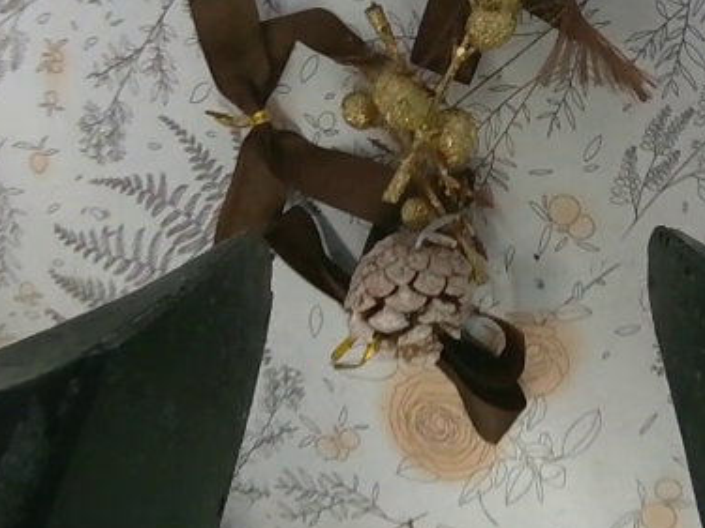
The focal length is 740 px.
Hey, is the pinecone at most 1in away from the gripper's fingertips if you measure in a straight line? Write 1 for yes and 0 for no.
0

Is the ribbed gold ball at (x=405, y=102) located right of the jaws in this frame? Write 1 for yes and 0 for no.
0

For reaching the ribbed gold ball, does the pinecone go up or down in the picture?
Up.

